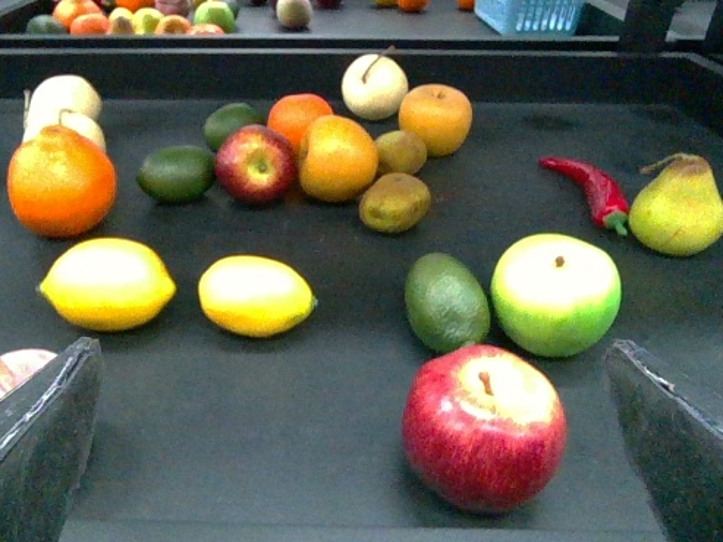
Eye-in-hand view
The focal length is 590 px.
Q1. Would the hand remain short of the lemon at 110,283 following a 20 inches forward move along its axis?
A1. no

Q2. Is the lemon at 110,283 left or right of the robot hand?
A2. Confirmed: left.

